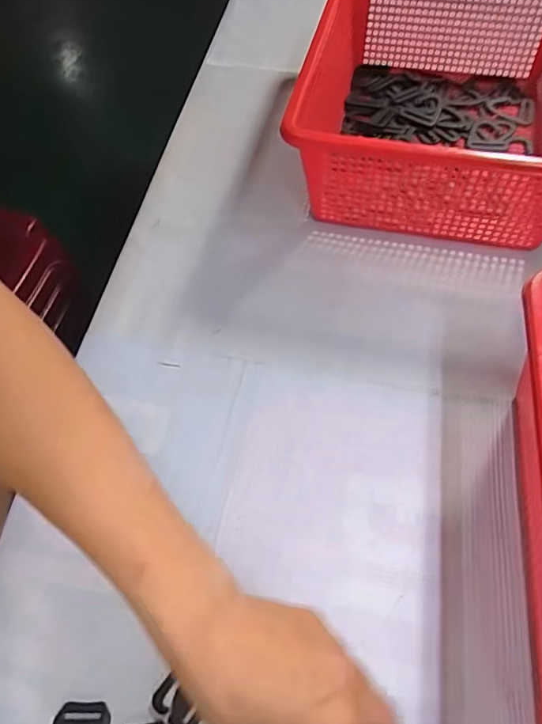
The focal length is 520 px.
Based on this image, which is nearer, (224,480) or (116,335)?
(224,480)

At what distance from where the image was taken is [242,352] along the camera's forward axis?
1.645ft

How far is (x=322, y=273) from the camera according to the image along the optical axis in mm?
555

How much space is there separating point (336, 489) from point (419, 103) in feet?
1.685

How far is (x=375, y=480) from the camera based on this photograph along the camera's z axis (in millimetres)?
431

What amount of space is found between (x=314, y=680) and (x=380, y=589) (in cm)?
16.7

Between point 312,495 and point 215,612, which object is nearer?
point 215,612

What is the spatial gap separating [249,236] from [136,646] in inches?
16.09

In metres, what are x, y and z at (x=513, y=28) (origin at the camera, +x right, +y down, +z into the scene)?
(0.301, -0.414, 0.652)

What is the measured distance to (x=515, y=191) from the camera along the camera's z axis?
477 millimetres

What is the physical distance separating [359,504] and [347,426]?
69 mm

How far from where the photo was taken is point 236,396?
479mm

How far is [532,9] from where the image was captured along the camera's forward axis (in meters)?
0.636

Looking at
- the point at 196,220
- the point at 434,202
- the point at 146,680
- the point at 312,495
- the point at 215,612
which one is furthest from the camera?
the point at 196,220

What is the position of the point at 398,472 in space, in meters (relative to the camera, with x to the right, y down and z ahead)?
(0.106, 0.093, 0.435)

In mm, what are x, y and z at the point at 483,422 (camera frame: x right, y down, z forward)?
(183, 52, 452)

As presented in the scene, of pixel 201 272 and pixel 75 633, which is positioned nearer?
pixel 75 633

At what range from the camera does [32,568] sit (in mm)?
404

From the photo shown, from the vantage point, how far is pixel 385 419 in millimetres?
457

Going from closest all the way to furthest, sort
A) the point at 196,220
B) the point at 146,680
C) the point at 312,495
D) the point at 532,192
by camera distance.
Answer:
1. the point at 146,680
2. the point at 312,495
3. the point at 532,192
4. the point at 196,220

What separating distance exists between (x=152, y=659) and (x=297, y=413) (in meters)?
0.220

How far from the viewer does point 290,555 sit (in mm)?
402

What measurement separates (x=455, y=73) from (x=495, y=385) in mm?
476
